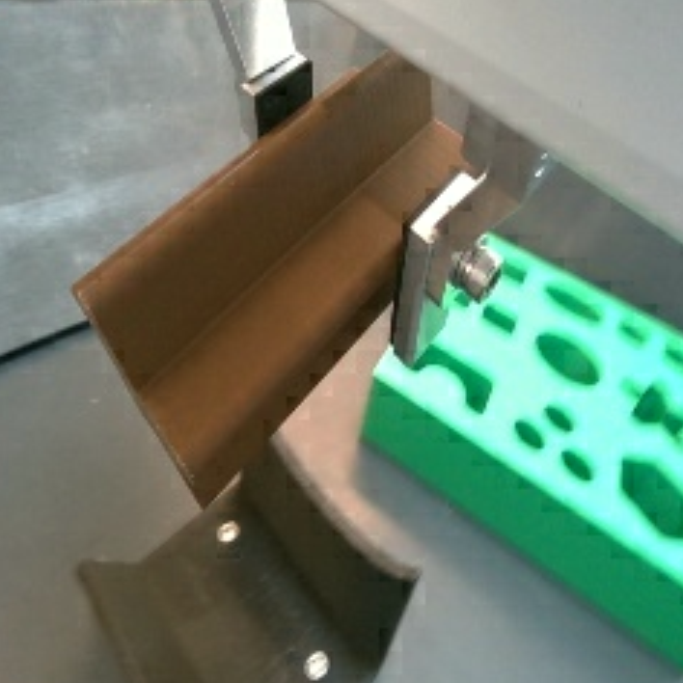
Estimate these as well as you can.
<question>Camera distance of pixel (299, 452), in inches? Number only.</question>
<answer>12.7</answer>
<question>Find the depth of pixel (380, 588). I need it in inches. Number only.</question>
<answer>8.4</answer>
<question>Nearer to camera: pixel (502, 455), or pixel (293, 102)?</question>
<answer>pixel (293, 102)</answer>
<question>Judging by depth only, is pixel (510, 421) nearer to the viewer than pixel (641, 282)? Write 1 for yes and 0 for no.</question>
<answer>1</answer>
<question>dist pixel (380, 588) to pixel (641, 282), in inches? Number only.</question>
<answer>16.9</answer>
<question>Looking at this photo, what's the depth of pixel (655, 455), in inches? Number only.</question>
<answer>12.4</answer>
